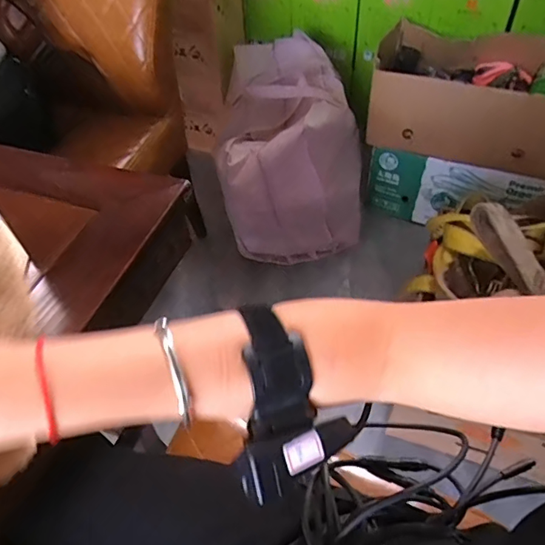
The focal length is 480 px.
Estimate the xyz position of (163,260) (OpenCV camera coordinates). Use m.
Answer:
(-0.121, -0.014, 0.537)

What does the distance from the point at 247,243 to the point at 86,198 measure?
0.763 m

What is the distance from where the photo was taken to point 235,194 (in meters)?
1.135

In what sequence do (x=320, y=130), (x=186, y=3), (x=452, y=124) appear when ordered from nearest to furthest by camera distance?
(x=320, y=130)
(x=452, y=124)
(x=186, y=3)

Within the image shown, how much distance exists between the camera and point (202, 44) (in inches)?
57.48

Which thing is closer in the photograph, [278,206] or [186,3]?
[278,206]

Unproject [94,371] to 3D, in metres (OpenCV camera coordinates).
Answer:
(-0.092, 0.051, 0.249)

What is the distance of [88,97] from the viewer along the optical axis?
1.057 m

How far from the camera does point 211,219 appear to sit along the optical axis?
1529 mm

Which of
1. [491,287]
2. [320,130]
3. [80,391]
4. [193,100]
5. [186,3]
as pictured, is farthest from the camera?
[193,100]

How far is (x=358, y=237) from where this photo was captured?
54.18 inches

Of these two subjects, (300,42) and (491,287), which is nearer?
(491,287)

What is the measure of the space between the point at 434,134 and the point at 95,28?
85.6cm

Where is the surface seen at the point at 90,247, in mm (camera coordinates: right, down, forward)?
(-175, -24, 465)

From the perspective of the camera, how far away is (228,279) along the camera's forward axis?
4.509 feet

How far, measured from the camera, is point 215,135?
5.607 ft

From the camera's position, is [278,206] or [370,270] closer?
[278,206]

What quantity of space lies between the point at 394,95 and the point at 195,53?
0.645 metres

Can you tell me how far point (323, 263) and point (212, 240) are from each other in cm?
37.6

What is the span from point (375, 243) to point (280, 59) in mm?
601

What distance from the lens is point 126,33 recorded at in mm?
972

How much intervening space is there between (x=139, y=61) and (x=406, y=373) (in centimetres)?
94.4

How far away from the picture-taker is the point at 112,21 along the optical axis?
3.256 ft
